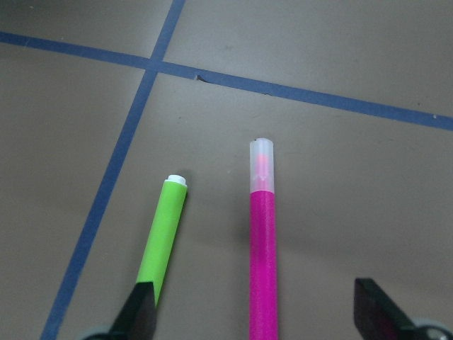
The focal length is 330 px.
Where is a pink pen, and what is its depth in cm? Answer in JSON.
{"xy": [263, 326], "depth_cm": 17.9}
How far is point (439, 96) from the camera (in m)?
0.228
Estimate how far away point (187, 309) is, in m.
0.197
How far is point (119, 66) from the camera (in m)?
0.256
